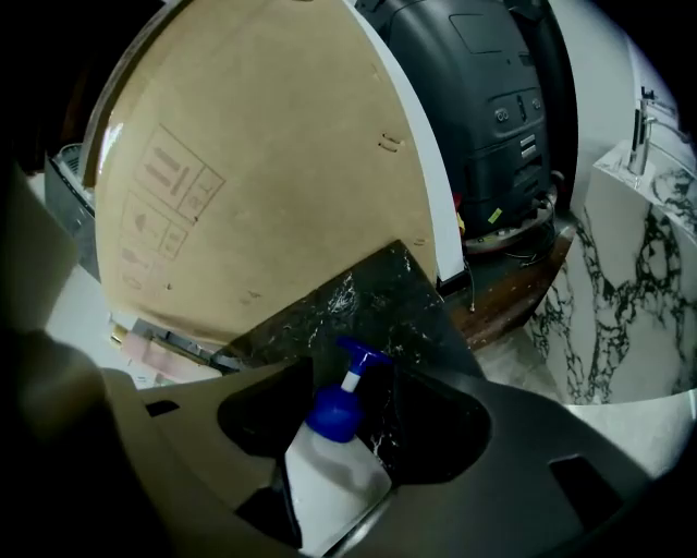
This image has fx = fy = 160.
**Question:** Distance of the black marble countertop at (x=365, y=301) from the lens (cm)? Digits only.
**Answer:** 15.7

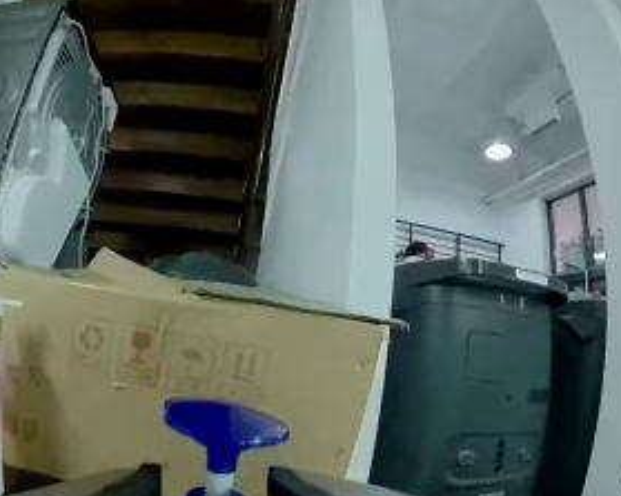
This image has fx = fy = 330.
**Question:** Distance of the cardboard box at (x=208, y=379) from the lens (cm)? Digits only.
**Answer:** 34.6

